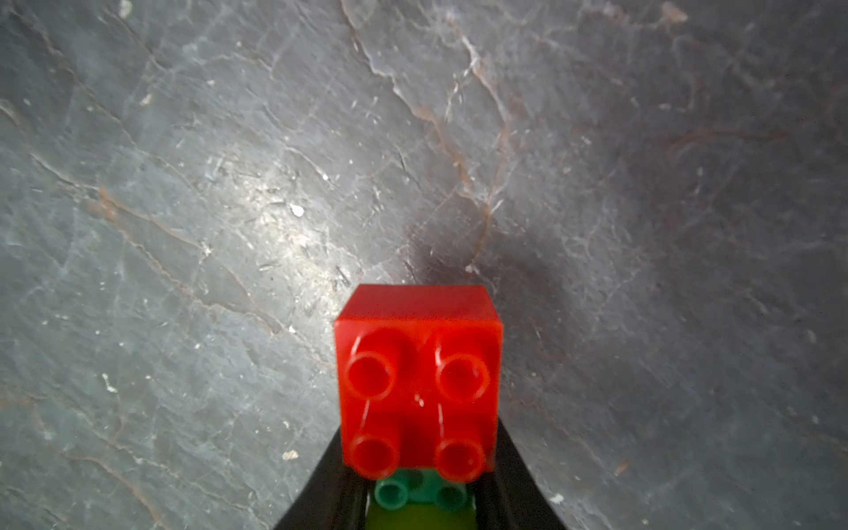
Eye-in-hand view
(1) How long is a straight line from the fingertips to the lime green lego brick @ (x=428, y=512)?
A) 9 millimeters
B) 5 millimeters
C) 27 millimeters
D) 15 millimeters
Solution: C
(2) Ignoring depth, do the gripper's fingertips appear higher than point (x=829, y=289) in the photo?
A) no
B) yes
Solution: A
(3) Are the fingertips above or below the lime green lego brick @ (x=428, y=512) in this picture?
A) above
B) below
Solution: A
